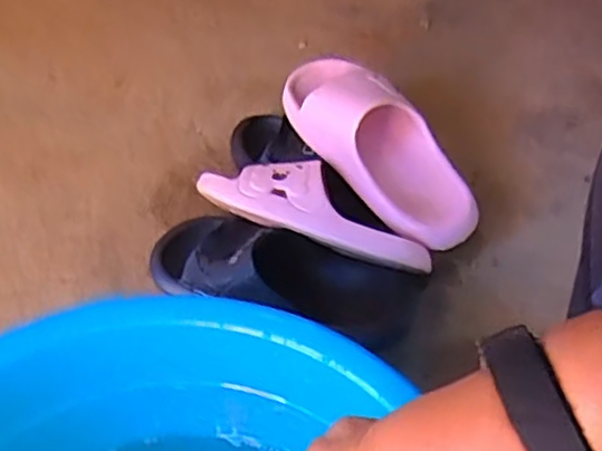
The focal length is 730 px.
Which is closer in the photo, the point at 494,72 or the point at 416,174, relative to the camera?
the point at 416,174

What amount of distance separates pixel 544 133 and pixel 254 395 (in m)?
0.506

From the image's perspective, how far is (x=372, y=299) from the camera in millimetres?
707

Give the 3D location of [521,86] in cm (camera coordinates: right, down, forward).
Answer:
(27.2, -17.2, 89.7)

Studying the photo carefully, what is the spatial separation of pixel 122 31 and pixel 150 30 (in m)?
0.038

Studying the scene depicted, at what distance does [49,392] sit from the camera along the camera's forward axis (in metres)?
0.547

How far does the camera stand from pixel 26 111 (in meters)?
0.934

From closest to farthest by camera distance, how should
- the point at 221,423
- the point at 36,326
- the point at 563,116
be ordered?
the point at 36,326 < the point at 221,423 < the point at 563,116

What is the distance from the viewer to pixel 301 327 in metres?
0.519

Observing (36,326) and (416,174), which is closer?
(36,326)

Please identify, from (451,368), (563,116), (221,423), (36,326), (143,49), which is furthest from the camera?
(143,49)

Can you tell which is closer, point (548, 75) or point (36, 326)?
point (36, 326)

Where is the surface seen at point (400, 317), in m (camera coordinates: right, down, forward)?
(0.096, 0.089, 0.705)

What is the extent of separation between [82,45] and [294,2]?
0.303 metres

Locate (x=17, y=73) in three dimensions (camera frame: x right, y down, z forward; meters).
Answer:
(-0.382, -0.205, 0.983)

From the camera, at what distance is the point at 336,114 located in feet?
2.326

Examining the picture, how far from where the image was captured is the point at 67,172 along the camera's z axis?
2.819ft

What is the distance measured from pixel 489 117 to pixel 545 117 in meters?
0.070

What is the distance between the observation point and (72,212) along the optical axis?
0.824m

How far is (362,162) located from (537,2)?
43.9cm

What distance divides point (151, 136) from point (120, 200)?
0.100 meters

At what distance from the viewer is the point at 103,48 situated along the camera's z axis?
1.002 m

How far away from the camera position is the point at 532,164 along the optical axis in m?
0.837
